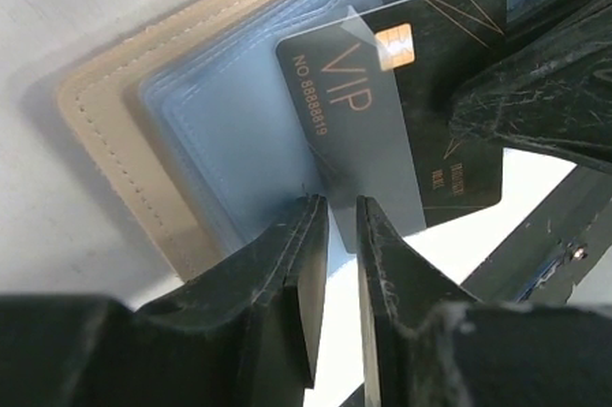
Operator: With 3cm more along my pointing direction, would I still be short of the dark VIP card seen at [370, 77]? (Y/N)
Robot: N
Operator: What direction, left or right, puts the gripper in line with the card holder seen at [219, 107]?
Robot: left
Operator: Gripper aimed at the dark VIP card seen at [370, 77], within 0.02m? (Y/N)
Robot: N
